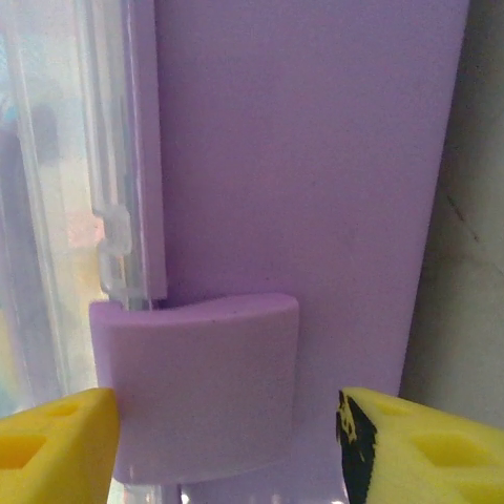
1. Where is the purple latch relative to my fingertips, in my own frame?
Left by 0.3 inches, up by 0.3 inches, forward by 0.0 inches
